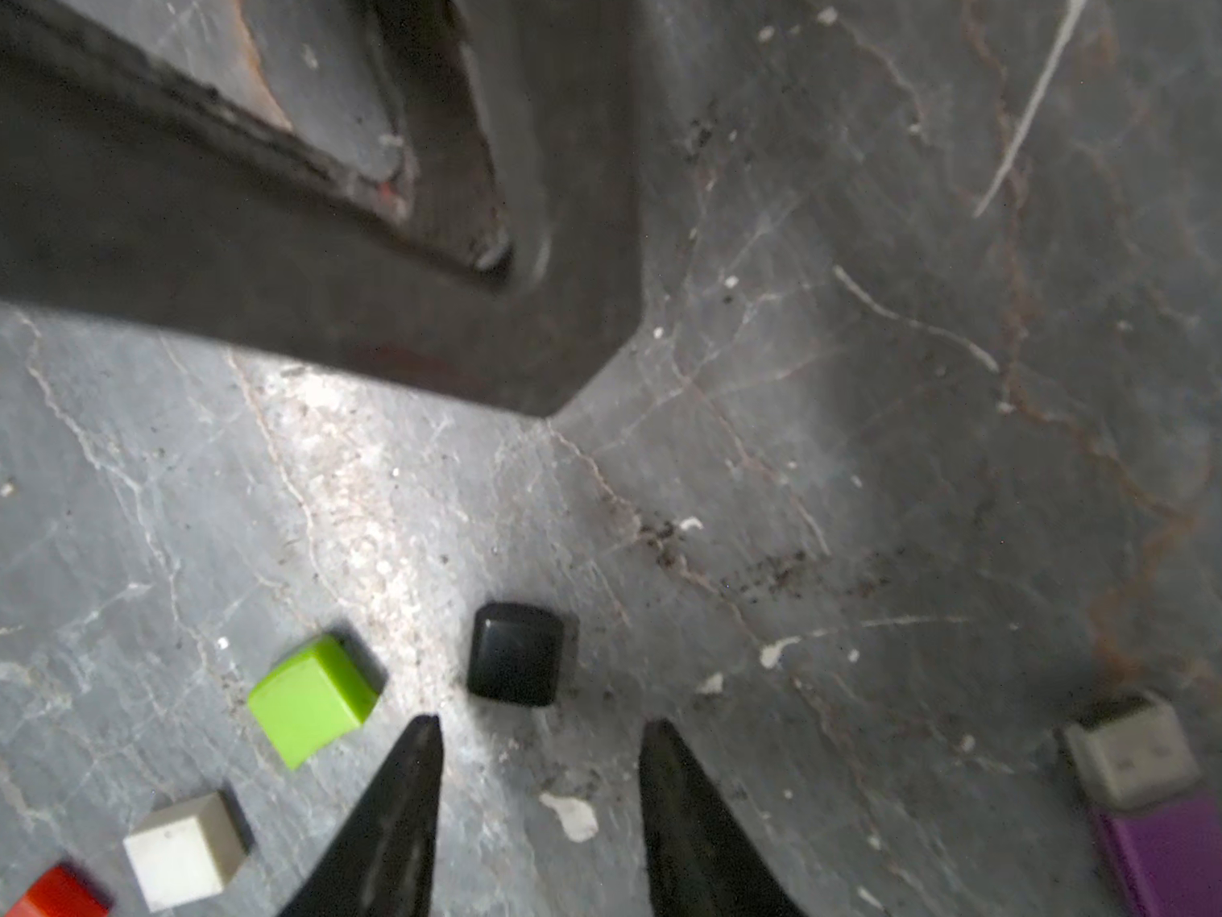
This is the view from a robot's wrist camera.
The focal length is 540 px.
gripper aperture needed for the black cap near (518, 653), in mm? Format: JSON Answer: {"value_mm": 17}
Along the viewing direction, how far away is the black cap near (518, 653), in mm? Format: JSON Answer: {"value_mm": 101}
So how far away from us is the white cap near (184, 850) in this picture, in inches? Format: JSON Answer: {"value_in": 4.3}
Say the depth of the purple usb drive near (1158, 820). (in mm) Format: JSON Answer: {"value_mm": 94}
